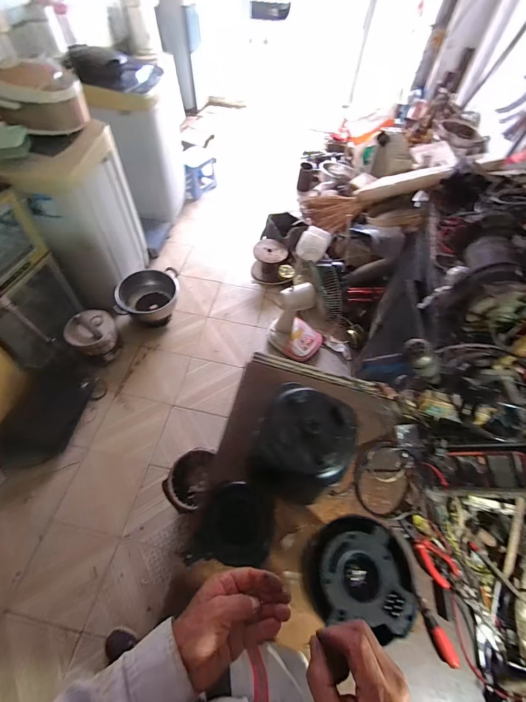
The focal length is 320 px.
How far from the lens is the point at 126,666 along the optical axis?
1.079ft

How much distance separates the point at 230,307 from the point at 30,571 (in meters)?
1.48

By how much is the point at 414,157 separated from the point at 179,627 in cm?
252.1

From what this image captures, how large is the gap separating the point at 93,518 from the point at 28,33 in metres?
2.59

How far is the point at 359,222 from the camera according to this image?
203.4cm

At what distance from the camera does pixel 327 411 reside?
0.59 metres

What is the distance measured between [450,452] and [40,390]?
1.62 m

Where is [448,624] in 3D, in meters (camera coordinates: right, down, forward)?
(0.352, 0.518, 0.614)

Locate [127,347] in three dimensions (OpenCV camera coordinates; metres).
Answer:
(-0.729, -0.019, 1.744)

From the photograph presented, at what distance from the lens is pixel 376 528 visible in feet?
1.55

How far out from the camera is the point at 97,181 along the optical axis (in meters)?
1.43

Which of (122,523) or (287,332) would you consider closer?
(122,523)

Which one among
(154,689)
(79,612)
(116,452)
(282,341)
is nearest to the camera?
(154,689)

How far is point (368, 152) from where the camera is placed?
2.27m

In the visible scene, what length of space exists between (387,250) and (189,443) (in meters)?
1.56

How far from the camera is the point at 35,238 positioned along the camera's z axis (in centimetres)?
136.2

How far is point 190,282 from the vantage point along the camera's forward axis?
1.99 meters

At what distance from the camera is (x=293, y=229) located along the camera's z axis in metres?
2.16

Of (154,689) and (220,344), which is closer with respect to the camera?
(154,689)

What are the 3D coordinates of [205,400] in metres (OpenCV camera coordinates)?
(-0.290, 0.247, 1.624)

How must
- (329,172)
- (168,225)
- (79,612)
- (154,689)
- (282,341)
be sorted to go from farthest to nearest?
(329,172), (168,225), (282,341), (79,612), (154,689)

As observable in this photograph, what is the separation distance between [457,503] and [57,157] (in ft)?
5.83

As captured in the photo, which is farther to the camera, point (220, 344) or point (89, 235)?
point (220, 344)
